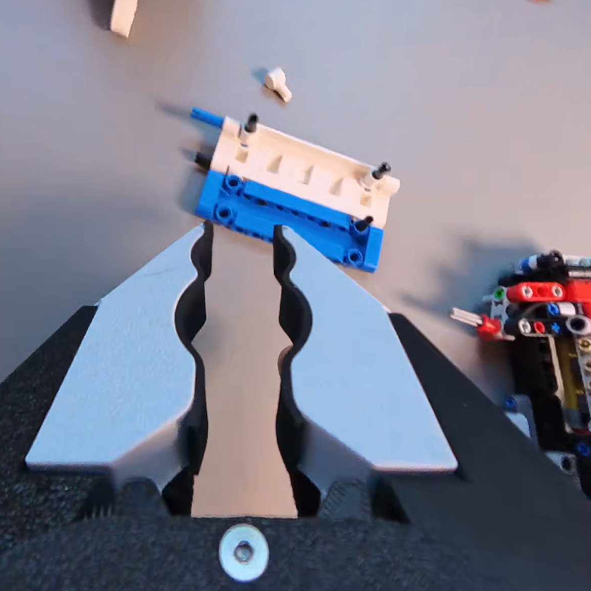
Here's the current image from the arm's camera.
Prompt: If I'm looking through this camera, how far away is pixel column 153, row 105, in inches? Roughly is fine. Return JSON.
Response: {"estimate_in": 7}

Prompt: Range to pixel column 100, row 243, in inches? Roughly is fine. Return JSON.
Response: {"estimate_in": 7}

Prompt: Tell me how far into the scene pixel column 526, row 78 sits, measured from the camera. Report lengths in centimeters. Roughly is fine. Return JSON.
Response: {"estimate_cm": 26}

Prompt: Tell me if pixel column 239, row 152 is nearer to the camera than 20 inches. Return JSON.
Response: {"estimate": true}

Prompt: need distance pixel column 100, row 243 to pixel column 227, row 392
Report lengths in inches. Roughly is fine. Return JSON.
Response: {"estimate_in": 3}

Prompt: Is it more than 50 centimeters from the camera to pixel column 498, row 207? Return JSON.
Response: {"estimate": false}

